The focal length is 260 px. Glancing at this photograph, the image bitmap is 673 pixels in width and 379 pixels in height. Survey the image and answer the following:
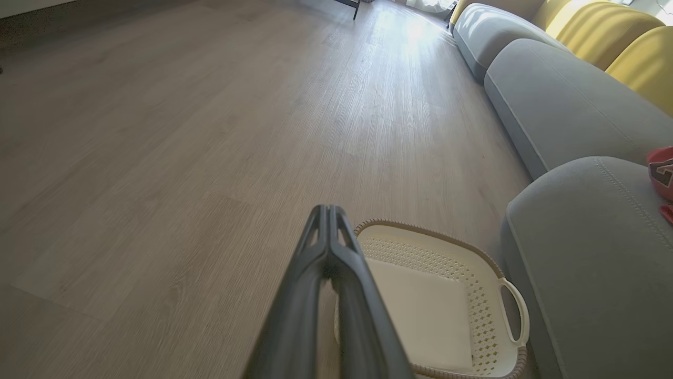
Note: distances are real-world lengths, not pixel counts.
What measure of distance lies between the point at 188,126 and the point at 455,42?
2.647m

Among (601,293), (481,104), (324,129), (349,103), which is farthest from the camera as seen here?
(481,104)

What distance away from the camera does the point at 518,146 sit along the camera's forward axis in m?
1.118

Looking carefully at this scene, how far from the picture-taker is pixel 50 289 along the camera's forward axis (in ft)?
1.373

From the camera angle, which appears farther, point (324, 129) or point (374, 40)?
point (374, 40)

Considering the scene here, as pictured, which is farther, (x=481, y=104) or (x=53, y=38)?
(x=481, y=104)

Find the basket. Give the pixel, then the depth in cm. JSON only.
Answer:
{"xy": [436, 305], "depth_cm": 50.9}

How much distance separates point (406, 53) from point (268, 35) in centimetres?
98.0

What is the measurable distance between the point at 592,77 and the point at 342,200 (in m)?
1.178

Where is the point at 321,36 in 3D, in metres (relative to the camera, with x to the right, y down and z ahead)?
(-0.083, -0.952, 1.664)

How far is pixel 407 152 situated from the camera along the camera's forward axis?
0.959m

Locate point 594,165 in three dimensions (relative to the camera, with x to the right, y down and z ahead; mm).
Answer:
(530, -34, 500)

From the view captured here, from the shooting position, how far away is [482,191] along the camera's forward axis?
35.27 inches

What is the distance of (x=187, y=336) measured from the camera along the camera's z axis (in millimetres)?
425

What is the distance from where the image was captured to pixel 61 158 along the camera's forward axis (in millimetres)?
603

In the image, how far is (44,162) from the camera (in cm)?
58.5

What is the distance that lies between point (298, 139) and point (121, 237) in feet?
1.739

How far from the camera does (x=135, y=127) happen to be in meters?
0.730
